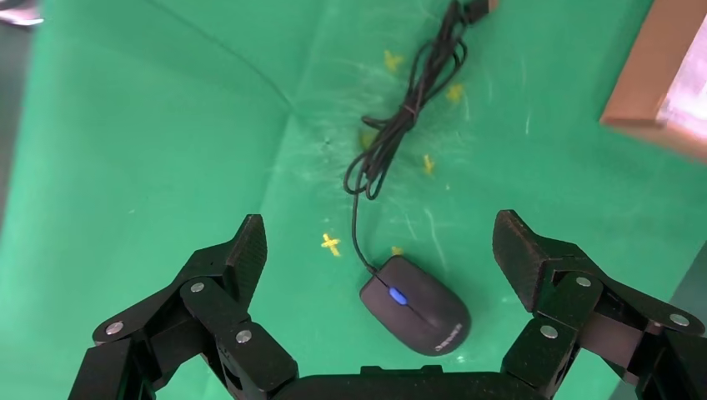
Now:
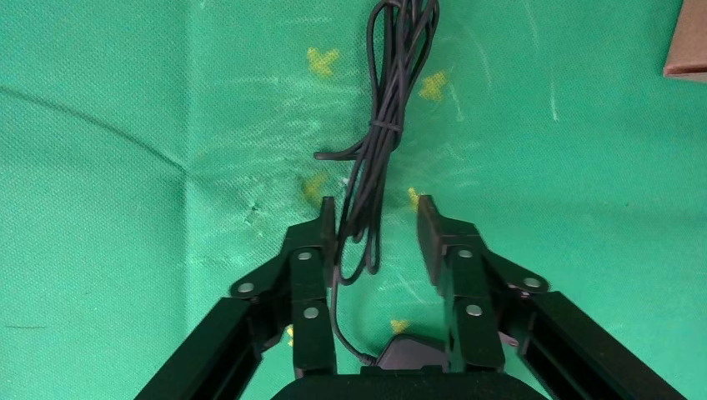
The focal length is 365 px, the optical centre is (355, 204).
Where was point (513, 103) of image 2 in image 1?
[501, 116]
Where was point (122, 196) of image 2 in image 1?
[249, 114]
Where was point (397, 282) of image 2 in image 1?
[403, 219]
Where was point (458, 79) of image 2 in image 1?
[470, 92]
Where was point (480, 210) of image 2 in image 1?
[466, 182]
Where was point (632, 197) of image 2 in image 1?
[567, 200]
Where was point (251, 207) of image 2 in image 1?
[326, 141]
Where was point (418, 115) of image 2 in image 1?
[441, 109]
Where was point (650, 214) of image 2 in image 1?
[577, 215]
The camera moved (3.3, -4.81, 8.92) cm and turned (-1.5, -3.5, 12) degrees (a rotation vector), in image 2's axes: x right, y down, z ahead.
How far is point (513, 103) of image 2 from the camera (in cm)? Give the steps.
In image 1: (501, 116)
Lens distortion: small
With the camera's turn undone = (501, 116) rotated by (1.5, 3.5, -12) degrees = (505, 72)
Shift in y = 72 - 103 = -31 px
Pixels from centre = 72 - 204 = -132 px
Depth = (focal length · move down - pixels from centre · move ahead) / shift = (365 · (-4.81) - (-132) · 8.92) / (-31) = (-1755.65 - (-1177.44)) / (-31) = -578.21 / (-31) = 18.7 cm
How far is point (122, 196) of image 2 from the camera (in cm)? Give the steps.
In image 1: (249, 114)
Lens distortion: small
With the camera's turn undone = (249, 114) rotated by (1.5, 3.5, -12) degrees = (255, 127)
Shift in x = 255 - 122 = 133 px
Pixels from centre = 255 - 355 = -100 px
Depth = (focal length · move right - pixels from centre · move ahead) / shift = (365 · 3.3 - (-100) · 8.92) / 133 = (1204.5 - (-892)) / 133 = 2096.5 / 133 = 15.8 cm
